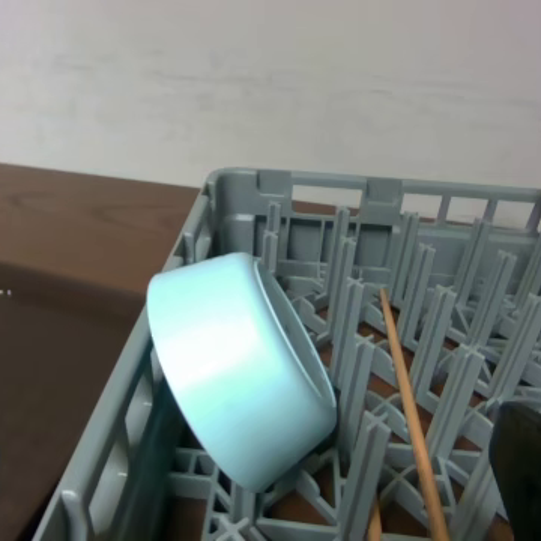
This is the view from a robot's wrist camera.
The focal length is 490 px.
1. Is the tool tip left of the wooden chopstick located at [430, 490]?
Yes
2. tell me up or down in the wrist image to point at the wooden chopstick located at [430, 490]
Down
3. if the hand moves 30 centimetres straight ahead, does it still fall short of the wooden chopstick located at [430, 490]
No
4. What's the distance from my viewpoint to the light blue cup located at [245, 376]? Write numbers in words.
Twenty centimetres
